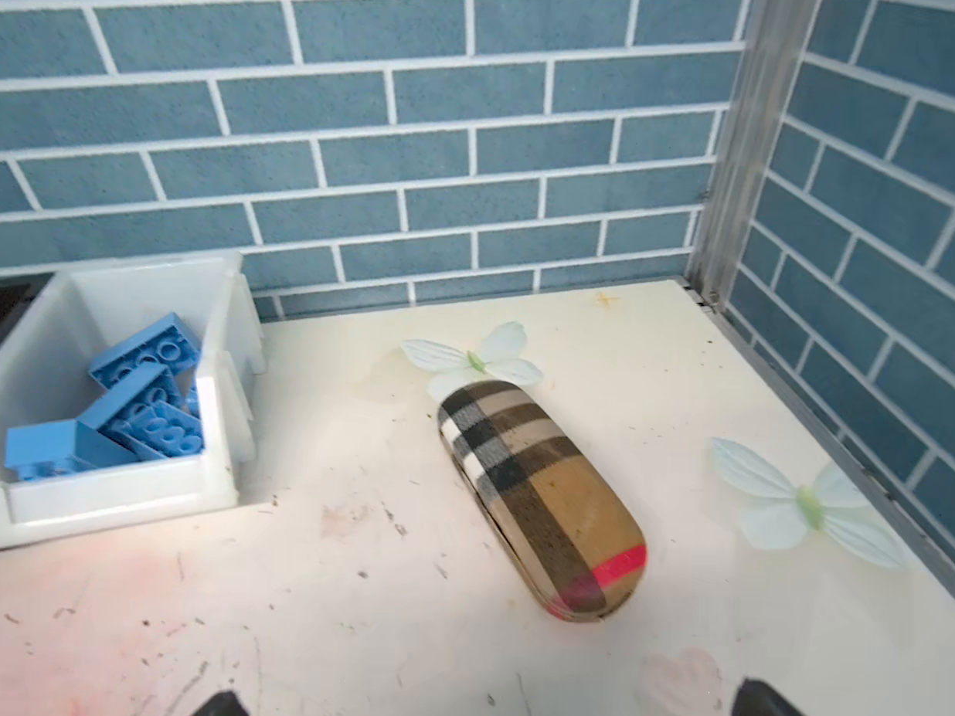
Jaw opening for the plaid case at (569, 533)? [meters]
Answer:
~0.062m
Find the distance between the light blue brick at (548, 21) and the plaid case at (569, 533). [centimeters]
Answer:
~35.0cm
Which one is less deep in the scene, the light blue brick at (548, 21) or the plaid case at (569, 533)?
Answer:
the plaid case
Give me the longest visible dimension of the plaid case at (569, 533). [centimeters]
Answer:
~15.7cm
